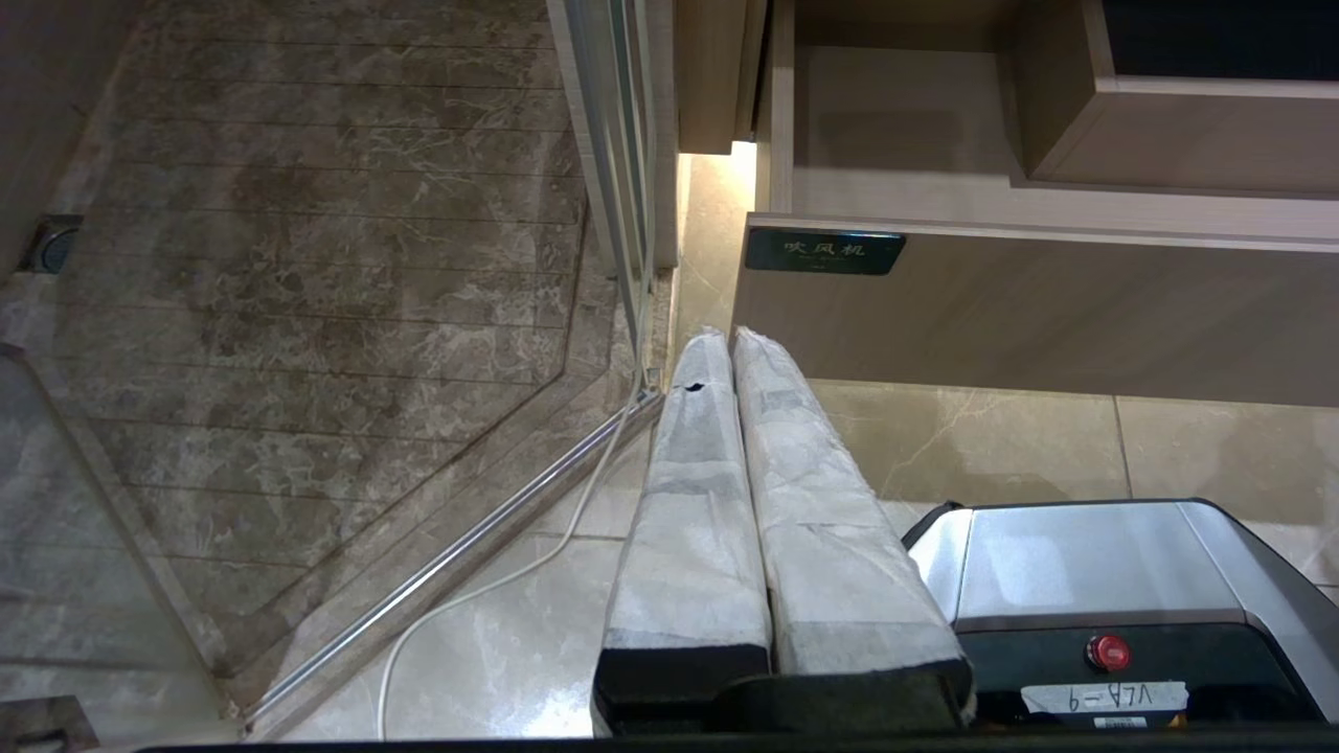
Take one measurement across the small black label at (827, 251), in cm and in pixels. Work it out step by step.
Real size: about 8.5 cm
Edges: (745, 248), (899, 255)
Size in pixels = sqrt((899 - 745)^2 + (255 - 248)^2) = 154 px
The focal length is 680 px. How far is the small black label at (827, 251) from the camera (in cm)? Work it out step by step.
Distance = focal length * real size / size in pixels = 680 * 8.5 / 154 = 37.5 cm
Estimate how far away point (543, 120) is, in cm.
86.8
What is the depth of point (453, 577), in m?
0.664
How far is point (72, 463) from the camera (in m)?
0.683
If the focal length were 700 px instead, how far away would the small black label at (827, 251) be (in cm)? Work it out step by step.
Distance = focal length * real size / size in pixels = 700 * 8.5 / 154 = 38.6 cm
